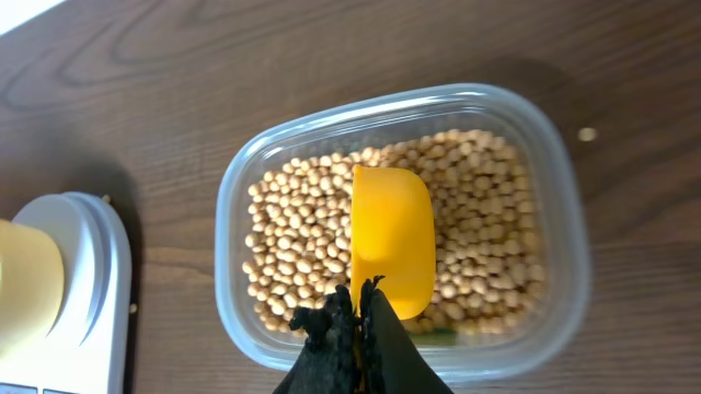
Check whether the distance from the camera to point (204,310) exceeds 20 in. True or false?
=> False.
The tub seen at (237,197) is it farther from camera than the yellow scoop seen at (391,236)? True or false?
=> True.
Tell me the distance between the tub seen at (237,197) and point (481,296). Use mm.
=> 128 mm.
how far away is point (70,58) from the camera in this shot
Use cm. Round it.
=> 40 cm.
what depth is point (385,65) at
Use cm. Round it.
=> 25 cm.
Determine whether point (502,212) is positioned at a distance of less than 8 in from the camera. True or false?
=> True.
